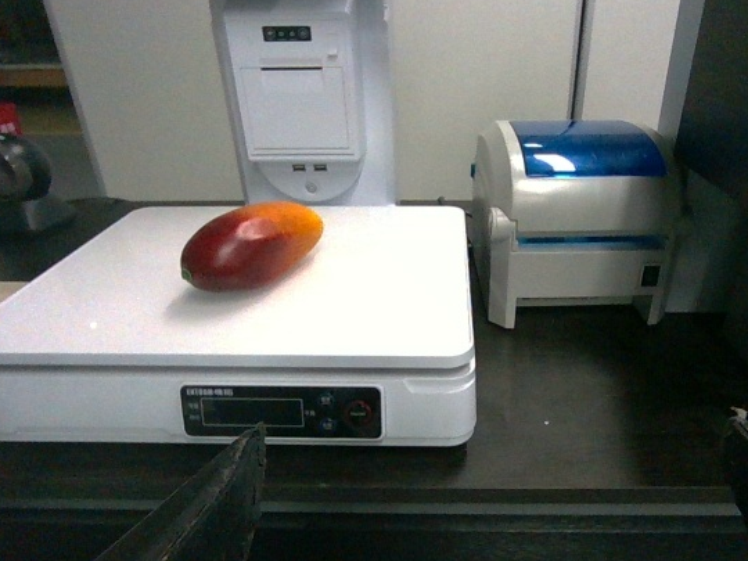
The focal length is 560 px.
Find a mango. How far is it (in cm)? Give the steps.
Pixel: (251, 244)
Endpoints: (180, 257), (320, 237)
Apparent span = √((320 − 180)² + (257 − 237)²) = 141 px
Actual span ≈ 10.8 cm
Distance from the camera = focal length × actual span ÷ apparent span = 560 × 10.8 ÷ 141 = 42.9 cm
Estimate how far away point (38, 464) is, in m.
0.386
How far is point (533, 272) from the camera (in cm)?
51.2
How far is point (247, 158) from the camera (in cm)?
64.8
